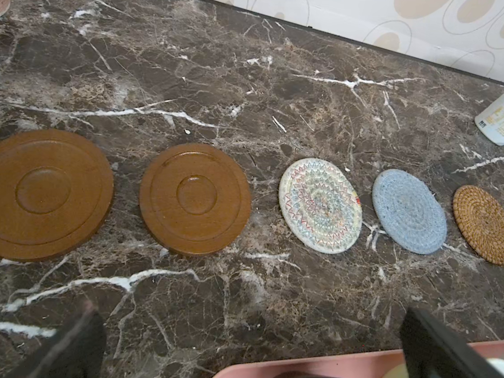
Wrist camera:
If the two vertical halves of the frame changed places, would the brown wooden disc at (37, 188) be found to the left of the centre line?
(A) no
(B) yes
(A) no
Which edge of the photo, left or right, is the brown wooden disc nearer to?
(A) left
(B) right
(A) left
Suppose a robot drags the blue-grey woven coaster at (411, 216) a little to the right. Relative to the image, is that toward the centre or away from the centre?
(A) away from the centre
(B) toward the centre
(A) away from the centre
If the camera had to face away from the blue-grey woven coaster at (411, 216), which way would it rotate, right or left?
(A) left
(B) right
(A) left
